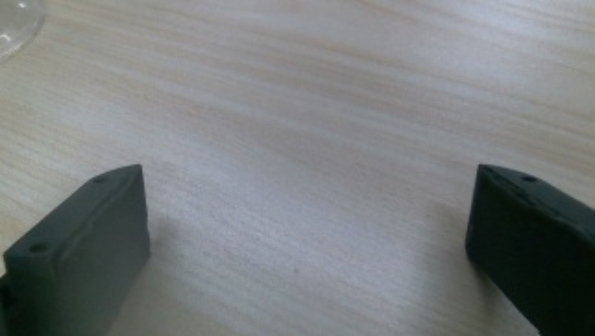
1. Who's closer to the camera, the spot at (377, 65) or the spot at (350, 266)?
The spot at (350, 266)
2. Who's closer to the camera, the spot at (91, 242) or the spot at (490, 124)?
The spot at (91, 242)
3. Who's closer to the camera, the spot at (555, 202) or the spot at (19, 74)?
The spot at (555, 202)
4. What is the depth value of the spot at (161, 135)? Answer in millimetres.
124 millimetres
